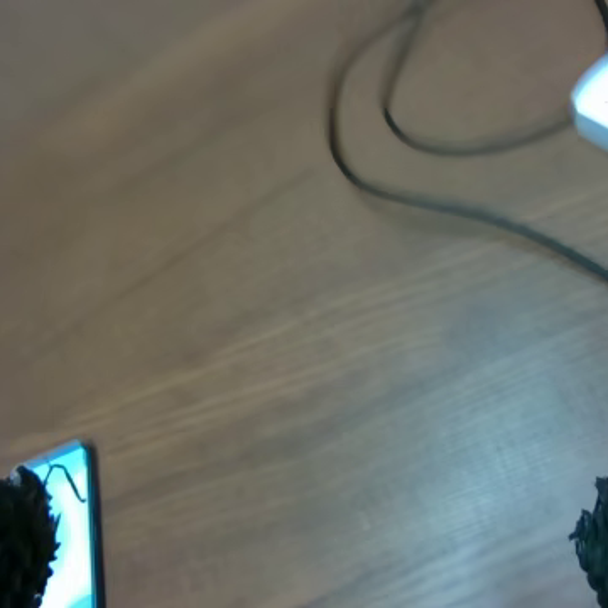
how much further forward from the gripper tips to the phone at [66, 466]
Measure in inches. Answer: 9.4 inches.
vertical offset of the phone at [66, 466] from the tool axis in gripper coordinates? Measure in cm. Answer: 20.3 centimetres down.
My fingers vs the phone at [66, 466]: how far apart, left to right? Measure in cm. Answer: 19.3 centimetres left.
